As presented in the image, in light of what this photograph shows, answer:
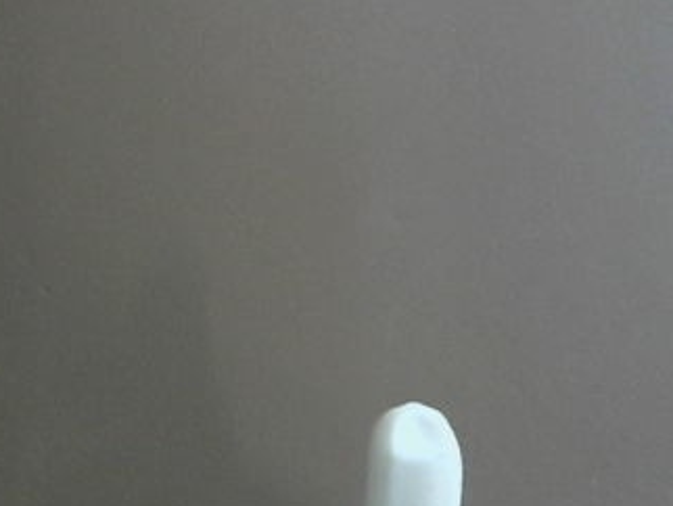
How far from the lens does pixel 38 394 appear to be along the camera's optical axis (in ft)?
0.729

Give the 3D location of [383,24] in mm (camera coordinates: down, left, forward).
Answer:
(-63, -13, 265)

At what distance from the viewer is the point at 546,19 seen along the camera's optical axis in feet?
0.928

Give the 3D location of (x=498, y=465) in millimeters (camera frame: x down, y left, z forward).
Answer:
(56, -43, 256)

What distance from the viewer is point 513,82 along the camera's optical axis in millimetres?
276

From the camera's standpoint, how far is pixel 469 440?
0.834 feet

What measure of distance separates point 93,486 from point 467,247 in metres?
0.112

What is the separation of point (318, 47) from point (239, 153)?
3.8 cm

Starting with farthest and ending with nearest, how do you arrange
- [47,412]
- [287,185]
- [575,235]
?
[575,235] > [287,185] > [47,412]

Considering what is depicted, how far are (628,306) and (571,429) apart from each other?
4.0cm

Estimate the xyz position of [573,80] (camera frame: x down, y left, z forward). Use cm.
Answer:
(-5.1, -7.0, 28.3)

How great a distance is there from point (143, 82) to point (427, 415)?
0.108 metres

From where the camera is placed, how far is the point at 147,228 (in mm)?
236

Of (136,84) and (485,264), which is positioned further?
(485,264)

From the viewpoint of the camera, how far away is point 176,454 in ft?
0.754

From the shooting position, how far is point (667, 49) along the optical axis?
296 millimetres

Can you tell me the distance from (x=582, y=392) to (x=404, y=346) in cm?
5.4

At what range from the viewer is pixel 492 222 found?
0.874 ft

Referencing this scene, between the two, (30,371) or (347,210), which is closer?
(30,371)

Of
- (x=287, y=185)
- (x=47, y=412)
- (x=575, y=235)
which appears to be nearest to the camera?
(x=47, y=412)

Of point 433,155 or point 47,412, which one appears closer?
point 47,412

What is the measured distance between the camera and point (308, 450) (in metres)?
0.240

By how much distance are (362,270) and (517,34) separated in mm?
86
